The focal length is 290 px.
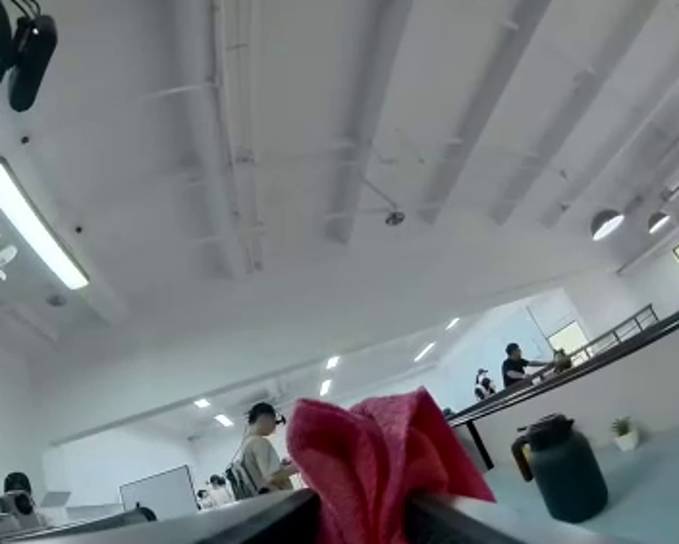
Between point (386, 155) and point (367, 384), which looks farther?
point (367, 384)

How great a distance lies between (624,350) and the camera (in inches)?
21.33

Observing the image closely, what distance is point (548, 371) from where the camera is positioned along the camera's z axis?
350.8 centimetres

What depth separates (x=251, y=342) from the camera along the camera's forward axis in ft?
10.008

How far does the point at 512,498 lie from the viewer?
59.6cm

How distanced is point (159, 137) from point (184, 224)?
0.883 meters

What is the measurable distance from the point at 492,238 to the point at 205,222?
4.215m

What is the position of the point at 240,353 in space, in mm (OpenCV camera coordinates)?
(-1074, 841, 2964)

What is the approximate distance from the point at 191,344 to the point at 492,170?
4500 millimetres

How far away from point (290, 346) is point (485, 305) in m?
2.777

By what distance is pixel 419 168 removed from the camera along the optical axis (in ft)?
11.752

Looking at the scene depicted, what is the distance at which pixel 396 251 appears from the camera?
4029 mm

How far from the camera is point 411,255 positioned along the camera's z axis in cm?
404.8

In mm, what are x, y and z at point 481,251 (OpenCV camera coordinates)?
(2211, -385, 4356)

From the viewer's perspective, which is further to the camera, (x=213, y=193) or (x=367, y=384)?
(x=367, y=384)

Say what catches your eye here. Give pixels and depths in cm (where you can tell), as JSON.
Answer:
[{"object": "kettle", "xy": [570, 473], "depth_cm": 36.3}, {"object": "cloth", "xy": [357, 438]}]

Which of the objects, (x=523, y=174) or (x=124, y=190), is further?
(x=523, y=174)

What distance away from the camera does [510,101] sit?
3.064 metres
